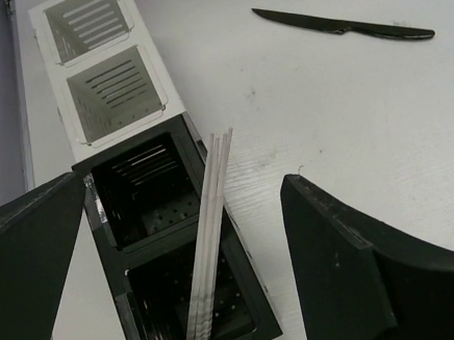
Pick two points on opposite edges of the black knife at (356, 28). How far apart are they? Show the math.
Physical size: about 20.0 cm
Edge pixels: (262, 17), (431, 37)
Apparent size = sqrt((431 - 262)^2 + (37 - 17)^2) = 170 px
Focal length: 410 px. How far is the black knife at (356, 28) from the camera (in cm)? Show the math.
Depth = focal length * physical size / apparent size = 410 * 20.0 / 170 = 48.2 cm
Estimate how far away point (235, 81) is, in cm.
49.6
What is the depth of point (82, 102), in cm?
40.0
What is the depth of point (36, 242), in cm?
10.9
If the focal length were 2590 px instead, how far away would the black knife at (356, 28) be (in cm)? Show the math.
Depth = focal length * physical size / apparent size = 2590 * 20.0 / 170 = 304.7 cm
